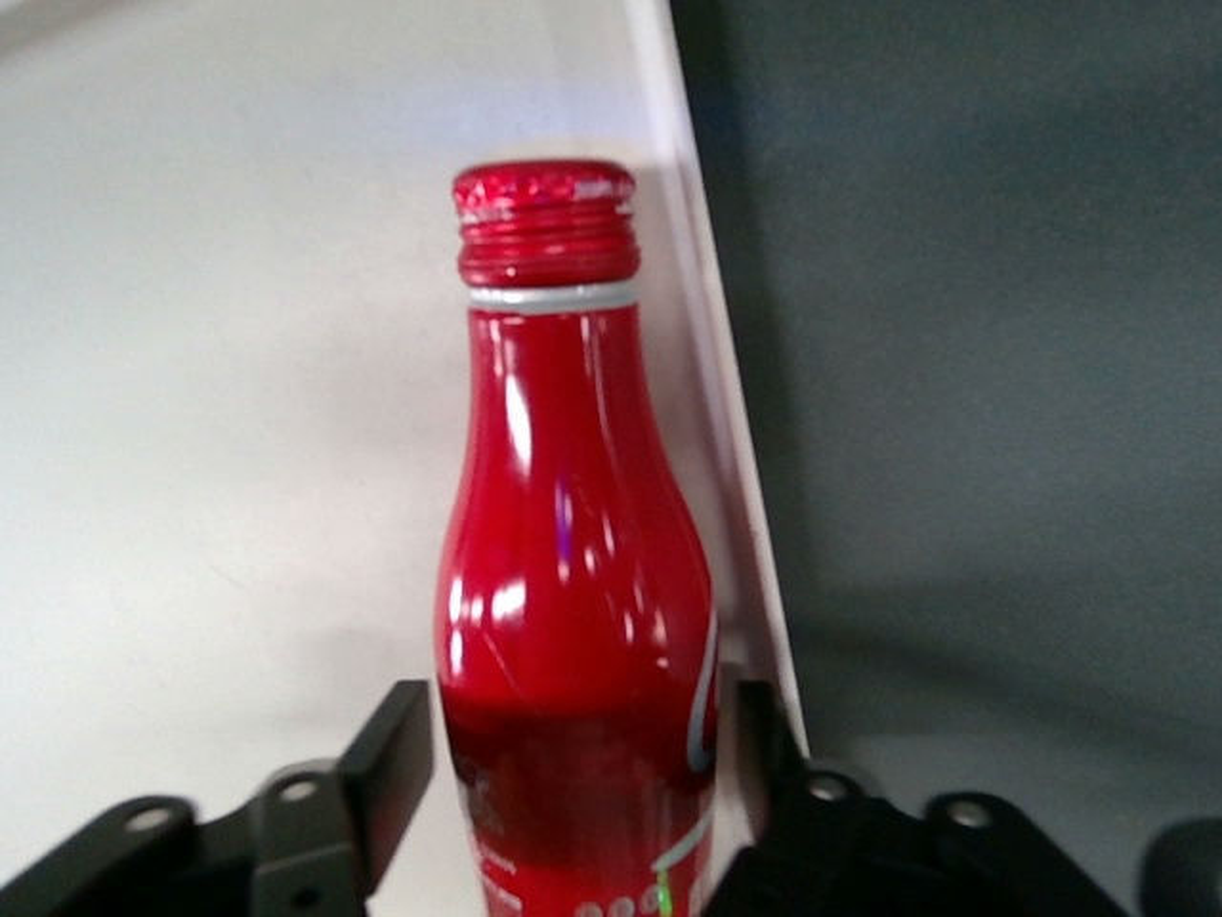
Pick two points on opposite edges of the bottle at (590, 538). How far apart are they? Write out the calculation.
Physical size ≈ 4.5 cm
Endpoints: (445, 538), (699, 538)
Size in the image = 699 - 445 = 254 px
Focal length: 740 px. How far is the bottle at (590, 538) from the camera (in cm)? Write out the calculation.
Depth = focal length · physical size / size in the image = 740 · 4.5 / 254 = 13.1 cm
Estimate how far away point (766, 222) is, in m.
0.138
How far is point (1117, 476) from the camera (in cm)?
13.5
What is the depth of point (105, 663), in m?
0.216
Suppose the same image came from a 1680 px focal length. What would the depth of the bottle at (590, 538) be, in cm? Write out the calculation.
Depth = focal length · physical size / size in the image = 1680 · 4.5 / 254 = 29.8 cm
